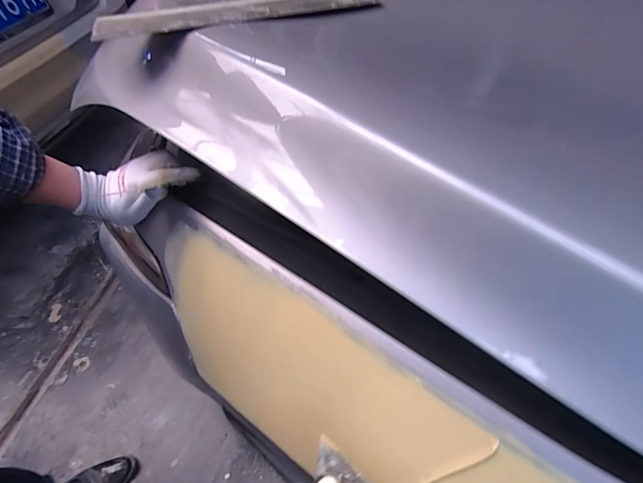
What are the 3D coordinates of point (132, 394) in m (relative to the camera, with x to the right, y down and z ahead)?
(-0.607, 0.490, 1.109)

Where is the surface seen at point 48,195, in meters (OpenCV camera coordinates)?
(-0.344, -0.058, 0.425)

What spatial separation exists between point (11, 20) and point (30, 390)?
127.9 cm

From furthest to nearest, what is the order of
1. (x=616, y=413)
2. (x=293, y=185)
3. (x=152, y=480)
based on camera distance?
(x=152, y=480) → (x=293, y=185) → (x=616, y=413)

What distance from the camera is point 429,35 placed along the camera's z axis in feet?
4.090

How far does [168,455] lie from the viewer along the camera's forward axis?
101.6cm

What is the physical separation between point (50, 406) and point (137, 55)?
47.73 inches

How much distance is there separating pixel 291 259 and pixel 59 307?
1385 mm

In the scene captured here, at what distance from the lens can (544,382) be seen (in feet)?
0.703

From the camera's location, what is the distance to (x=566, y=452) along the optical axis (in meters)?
0.233

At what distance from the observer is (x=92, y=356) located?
47.05 inches

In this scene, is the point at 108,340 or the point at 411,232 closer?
the point at 411,232

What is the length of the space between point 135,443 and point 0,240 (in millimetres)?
1106

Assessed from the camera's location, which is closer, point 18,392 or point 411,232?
point 411,232

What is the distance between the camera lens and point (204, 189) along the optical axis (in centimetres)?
44.8

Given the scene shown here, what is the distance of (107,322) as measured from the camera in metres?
1.284

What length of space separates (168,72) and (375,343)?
0.366 metres

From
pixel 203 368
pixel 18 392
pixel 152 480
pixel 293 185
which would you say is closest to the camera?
pixel 293 185

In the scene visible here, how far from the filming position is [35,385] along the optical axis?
1.146m

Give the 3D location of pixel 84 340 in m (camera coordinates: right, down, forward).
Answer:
(-0.853, 0.354, 1.228)

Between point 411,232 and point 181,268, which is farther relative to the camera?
point 181,268

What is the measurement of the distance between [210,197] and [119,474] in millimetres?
974

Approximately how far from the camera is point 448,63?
4.414ft
